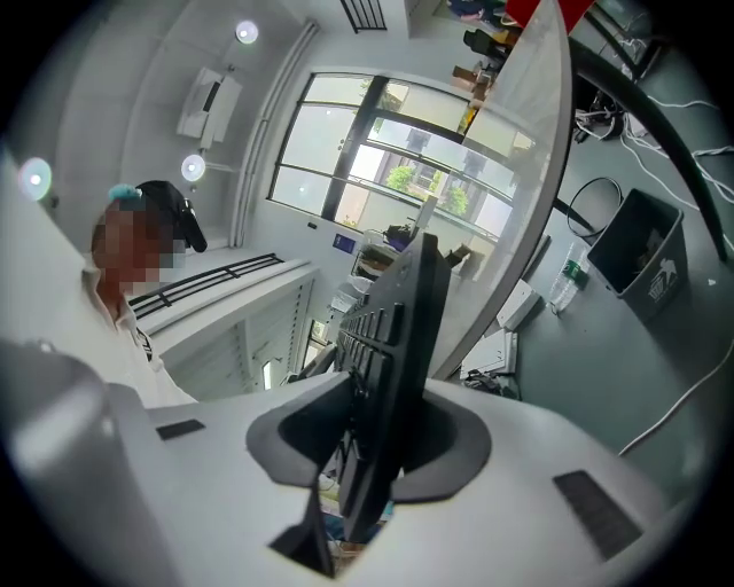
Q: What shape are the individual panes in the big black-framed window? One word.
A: Rectangular
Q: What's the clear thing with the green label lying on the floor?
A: A plastic bottle
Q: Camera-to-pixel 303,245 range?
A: 12 ft.
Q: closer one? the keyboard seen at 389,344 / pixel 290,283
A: The keyboard seen at 389,344.
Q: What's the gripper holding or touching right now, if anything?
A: It has a black keyboard between its dark jaws.
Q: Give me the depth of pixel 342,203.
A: 11 ft.
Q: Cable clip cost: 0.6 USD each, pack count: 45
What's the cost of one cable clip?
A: 0.6 USD
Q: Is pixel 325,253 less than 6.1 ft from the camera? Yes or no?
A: No.
